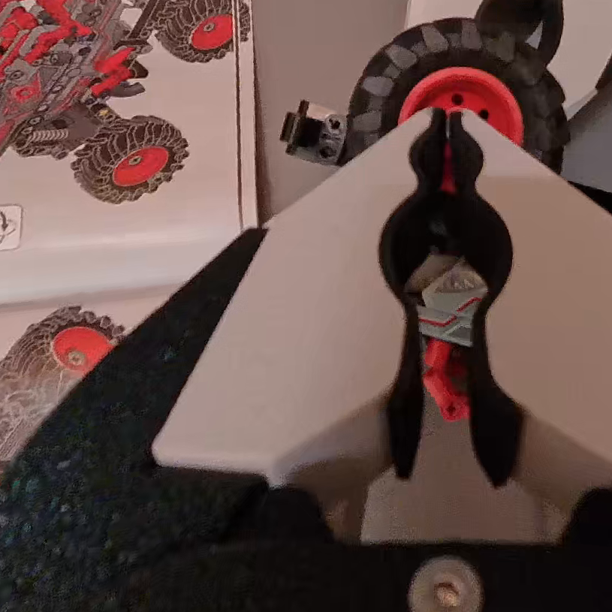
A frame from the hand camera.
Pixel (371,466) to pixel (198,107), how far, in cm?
20.8 cm
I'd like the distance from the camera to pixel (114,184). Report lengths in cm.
24.1 cm
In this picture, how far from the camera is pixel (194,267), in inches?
9.5 in
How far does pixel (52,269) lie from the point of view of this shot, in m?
0.240 m
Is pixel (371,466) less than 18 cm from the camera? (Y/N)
Y
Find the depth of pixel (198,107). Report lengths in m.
0.251 m
